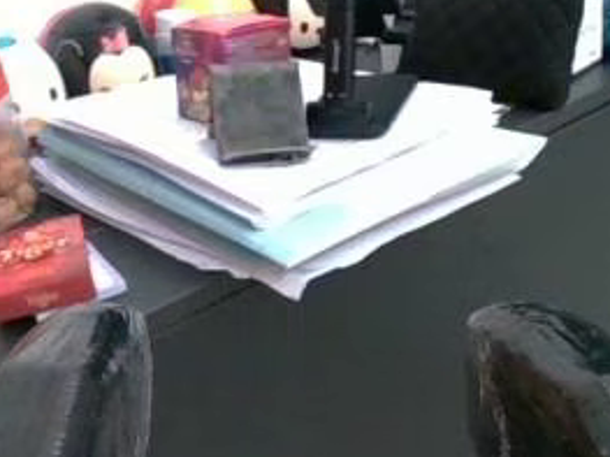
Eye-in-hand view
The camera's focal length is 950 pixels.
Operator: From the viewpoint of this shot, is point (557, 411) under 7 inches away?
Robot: yes
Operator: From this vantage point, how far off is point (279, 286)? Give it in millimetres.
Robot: 556 millimetres
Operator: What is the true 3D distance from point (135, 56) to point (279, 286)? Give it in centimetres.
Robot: 36.1 centimetres
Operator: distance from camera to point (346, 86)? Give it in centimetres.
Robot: 63.1 centimetres
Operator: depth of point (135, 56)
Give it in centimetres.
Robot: 83.3 centimetres
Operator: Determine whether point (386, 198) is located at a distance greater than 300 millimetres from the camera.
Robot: yes
